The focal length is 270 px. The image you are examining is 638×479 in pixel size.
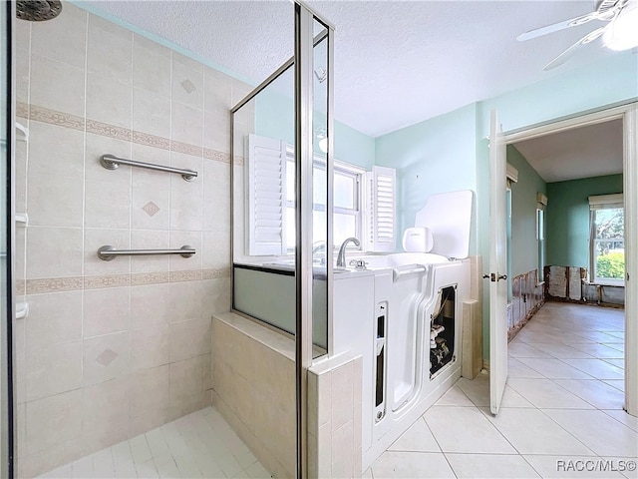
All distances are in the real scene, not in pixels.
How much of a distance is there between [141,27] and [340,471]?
2.44 metres

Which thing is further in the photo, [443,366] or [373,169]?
[373,169]

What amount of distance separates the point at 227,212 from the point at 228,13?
1.12 m

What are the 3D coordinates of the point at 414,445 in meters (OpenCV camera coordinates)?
(0.52, 1.12, 1.45)

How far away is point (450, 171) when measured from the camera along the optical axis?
2.56 metres

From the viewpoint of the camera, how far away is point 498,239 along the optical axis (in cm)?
181

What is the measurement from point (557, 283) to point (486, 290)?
14.4ft

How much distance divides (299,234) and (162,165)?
109cm

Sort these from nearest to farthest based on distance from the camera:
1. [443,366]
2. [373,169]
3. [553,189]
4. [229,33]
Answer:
[229,33] → [443,366] → [373,169] → [553,189]

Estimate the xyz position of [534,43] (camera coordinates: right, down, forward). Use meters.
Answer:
(1.34, -1.21, 1.66)

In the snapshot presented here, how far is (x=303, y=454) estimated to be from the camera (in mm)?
1036

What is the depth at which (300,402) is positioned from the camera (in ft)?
3.43

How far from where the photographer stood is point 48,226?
1.27 meters

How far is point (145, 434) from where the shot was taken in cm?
153

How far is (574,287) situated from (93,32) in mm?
7380

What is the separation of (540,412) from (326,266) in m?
1.78

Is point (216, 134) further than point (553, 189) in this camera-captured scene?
No

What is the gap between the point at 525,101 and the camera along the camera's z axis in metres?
2.15

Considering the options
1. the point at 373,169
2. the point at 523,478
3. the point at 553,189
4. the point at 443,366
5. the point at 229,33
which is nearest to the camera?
the point at 523,478

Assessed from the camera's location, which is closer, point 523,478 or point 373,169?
point 523,478

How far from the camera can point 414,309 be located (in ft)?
5.29

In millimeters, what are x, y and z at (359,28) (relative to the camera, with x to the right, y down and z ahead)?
(231, -1205, 1532)

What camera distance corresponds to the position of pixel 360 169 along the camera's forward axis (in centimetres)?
295
